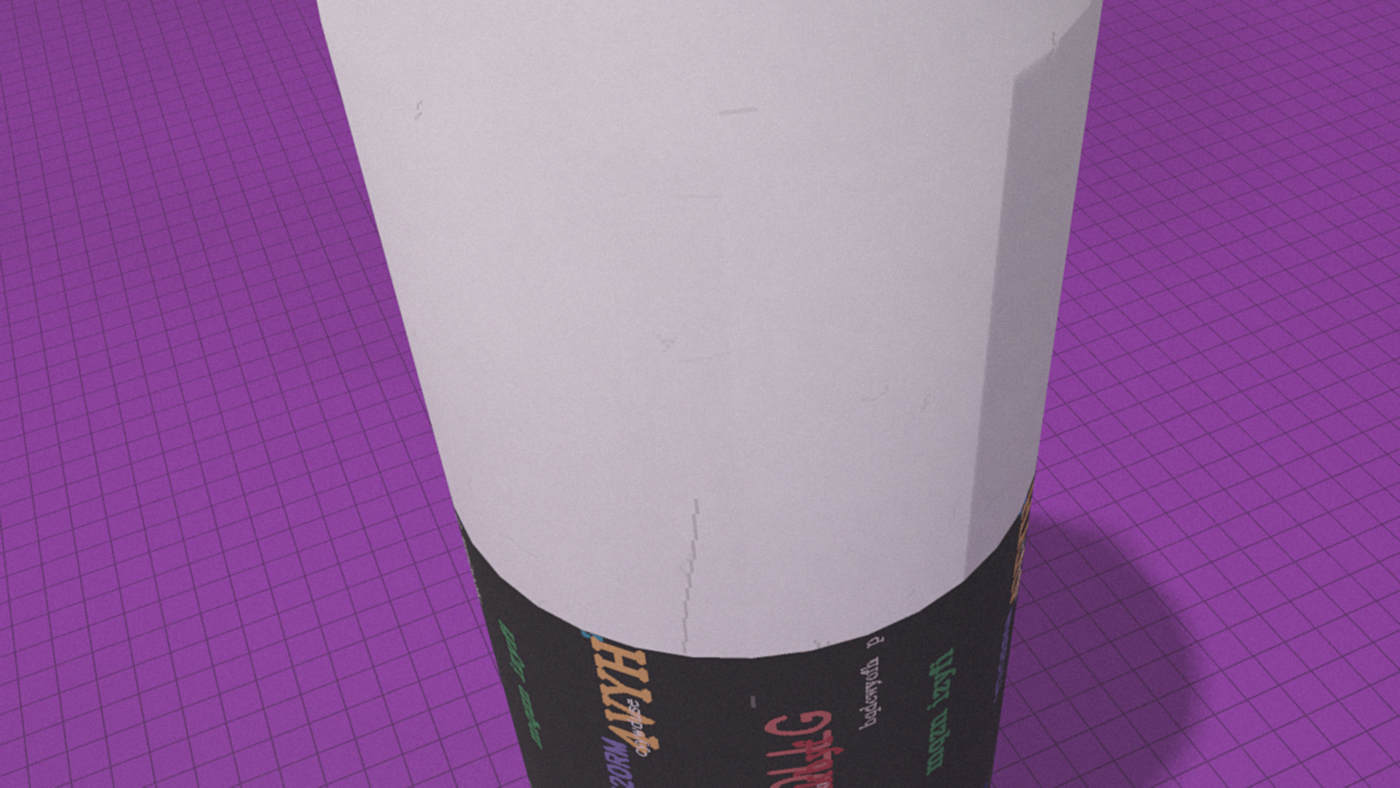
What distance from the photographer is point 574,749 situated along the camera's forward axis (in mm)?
216

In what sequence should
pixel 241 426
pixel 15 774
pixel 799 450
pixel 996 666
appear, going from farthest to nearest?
pixel 241 426
pixel 15 774
pixel 996 666
pixel 799 450

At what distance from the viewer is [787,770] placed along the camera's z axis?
8.04 inches

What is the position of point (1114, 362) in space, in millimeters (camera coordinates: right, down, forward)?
(127, -10, 442)

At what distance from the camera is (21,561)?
41.2 centimetres

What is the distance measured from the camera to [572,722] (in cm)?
21.0

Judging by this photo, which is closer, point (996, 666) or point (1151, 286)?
point (996, 666)

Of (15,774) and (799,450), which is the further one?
(15,774)

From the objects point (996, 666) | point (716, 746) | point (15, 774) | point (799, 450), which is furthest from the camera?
point (15, 774)

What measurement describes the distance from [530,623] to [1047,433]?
0.842 ft

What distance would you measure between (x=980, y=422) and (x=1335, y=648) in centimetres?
23.8

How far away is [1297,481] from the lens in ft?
1.32

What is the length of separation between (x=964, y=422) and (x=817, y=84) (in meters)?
0.05

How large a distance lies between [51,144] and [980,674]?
481mm

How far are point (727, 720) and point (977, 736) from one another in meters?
0.05

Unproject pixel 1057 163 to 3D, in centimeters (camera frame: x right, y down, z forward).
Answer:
(3.9, -2.5, 15.6)

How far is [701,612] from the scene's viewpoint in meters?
0.18

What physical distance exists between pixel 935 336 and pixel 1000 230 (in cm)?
1.3

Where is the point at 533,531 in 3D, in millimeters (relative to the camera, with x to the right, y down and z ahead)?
(-21, 17, 180)

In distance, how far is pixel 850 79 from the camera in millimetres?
131

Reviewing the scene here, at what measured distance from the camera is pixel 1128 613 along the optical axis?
1.229ft

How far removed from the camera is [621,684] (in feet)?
0.64
